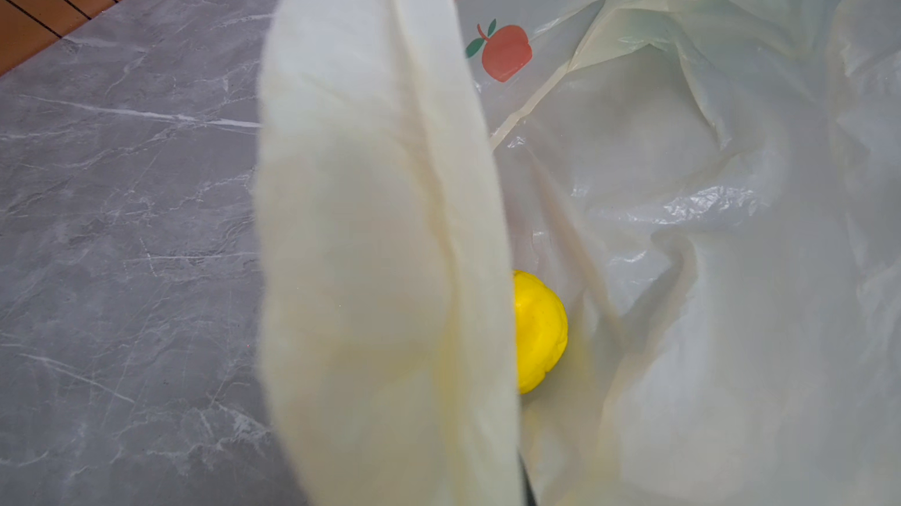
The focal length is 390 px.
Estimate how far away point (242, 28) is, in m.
0.403
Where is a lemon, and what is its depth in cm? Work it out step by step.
Location: (538, 333)
Opposite edges: (539, 280), (543, 379)
Size in the image = sqrt((543 - 539)^2 + (379 - 280)^2) = 99 px
True size: about 5.6 cm
Depth = focal length * true size / size in the image = 390 * 5.6 / 99 = 22.1 cm
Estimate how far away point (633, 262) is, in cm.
26.8
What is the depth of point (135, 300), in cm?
31.1
